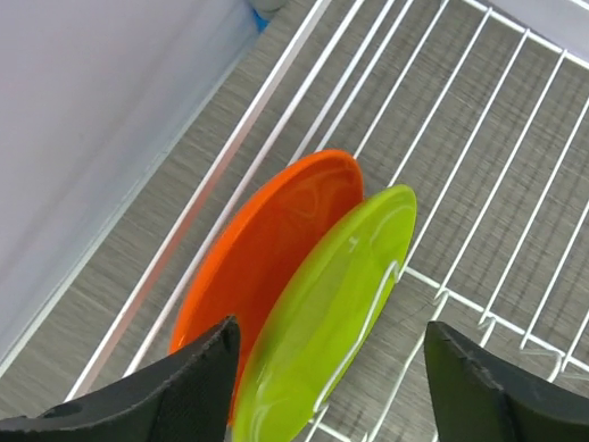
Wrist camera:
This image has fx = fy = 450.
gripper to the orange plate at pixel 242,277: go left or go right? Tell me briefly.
Relative to the end effector, the orange plate at pixel 242,277 falls on the left.

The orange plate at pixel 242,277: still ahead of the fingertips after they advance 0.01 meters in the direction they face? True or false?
true

